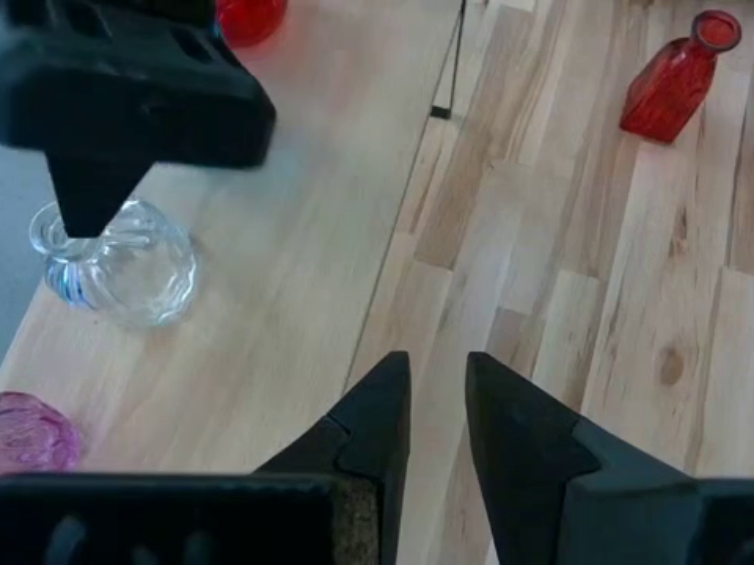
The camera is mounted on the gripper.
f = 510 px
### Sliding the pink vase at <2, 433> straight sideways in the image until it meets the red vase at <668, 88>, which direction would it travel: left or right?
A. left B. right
B.

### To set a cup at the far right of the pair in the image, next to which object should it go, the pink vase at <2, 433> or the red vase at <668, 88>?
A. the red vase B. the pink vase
A.

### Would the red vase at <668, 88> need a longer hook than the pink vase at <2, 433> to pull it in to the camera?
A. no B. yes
B.

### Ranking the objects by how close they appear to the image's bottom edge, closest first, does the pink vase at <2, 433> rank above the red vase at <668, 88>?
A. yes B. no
A.

